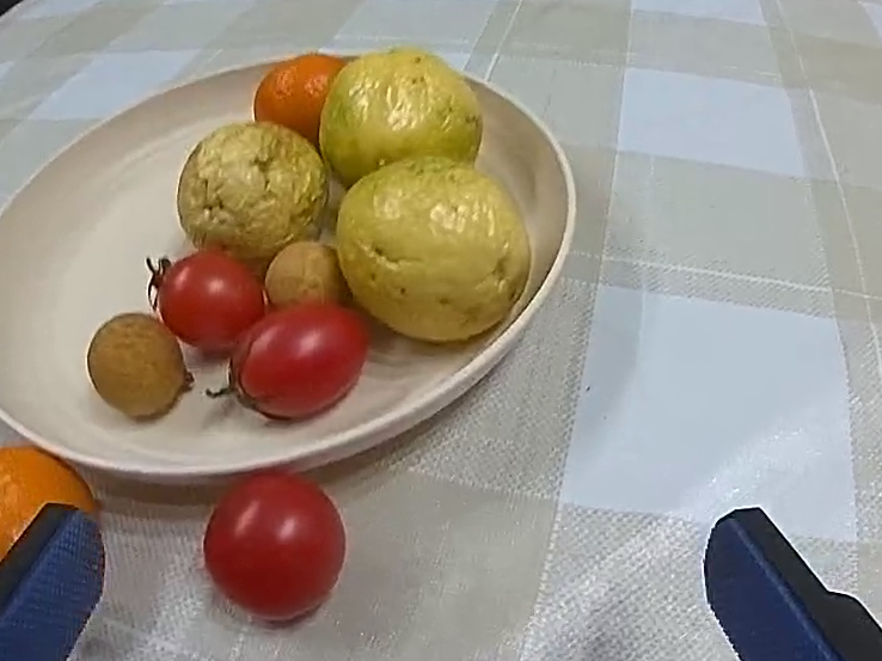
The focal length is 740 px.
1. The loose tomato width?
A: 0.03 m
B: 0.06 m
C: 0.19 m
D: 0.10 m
A
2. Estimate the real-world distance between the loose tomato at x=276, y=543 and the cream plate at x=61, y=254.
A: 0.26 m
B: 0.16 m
B
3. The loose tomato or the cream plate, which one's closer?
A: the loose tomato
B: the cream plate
A
